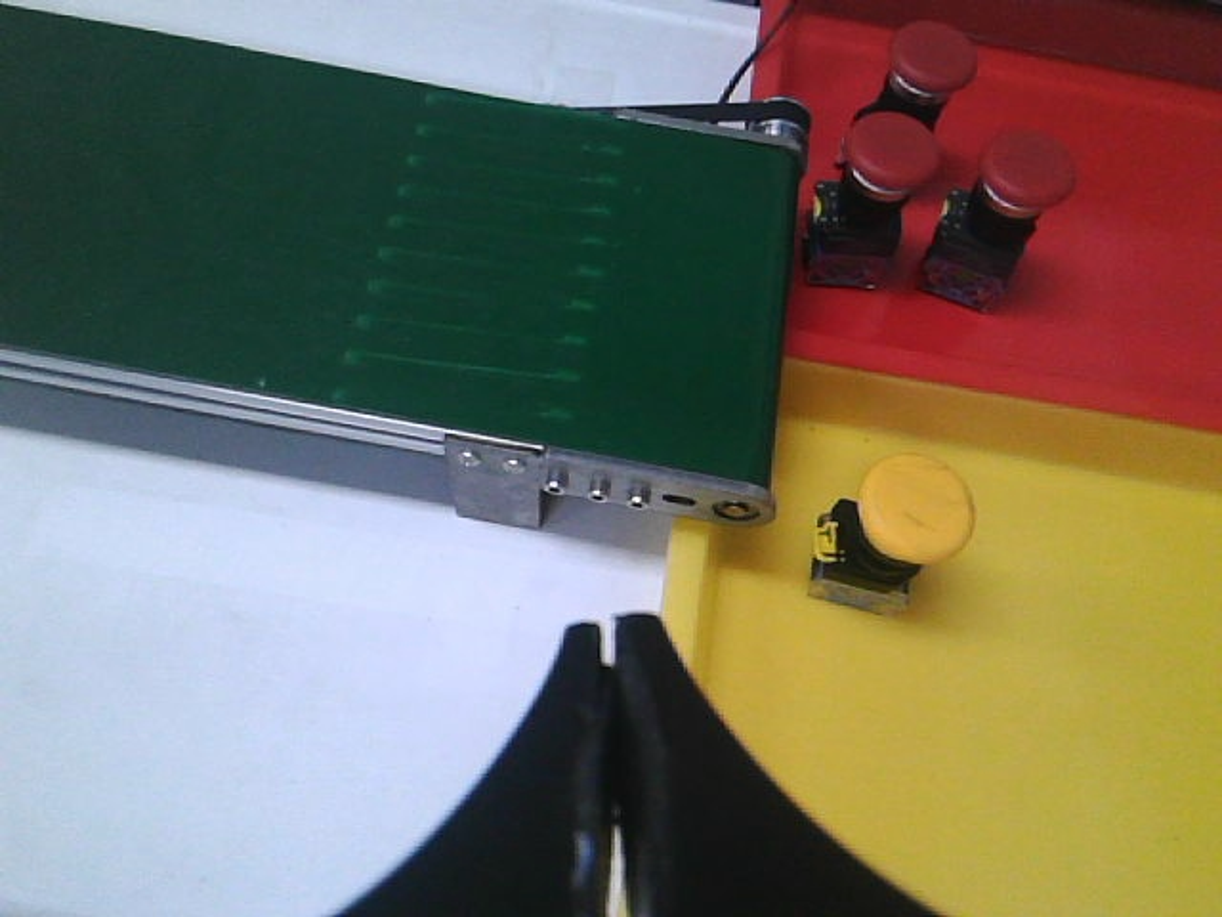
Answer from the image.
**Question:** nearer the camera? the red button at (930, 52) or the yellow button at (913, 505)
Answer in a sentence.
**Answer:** Pretty sure it's the yellow button.

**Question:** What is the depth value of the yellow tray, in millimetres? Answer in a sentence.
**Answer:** The depth is 349 mm.

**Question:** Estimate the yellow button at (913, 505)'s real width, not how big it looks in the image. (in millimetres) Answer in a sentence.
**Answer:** That'd be about 38 mm.

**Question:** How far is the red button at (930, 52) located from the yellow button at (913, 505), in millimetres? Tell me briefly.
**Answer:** ~212 mm

